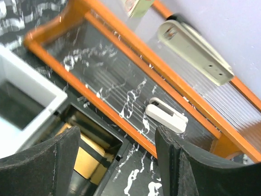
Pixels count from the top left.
Distance from the claw tips to the stapler seen at [194, 51] is estimated at nine inches.
Along the tool axis, the orange wooden rack seen at [226, 146] sits beyond the tool tip by five inches.
The TCP must translate sideways to align with the orange wooden rack seen at [226, 146], by ten inches to the right.
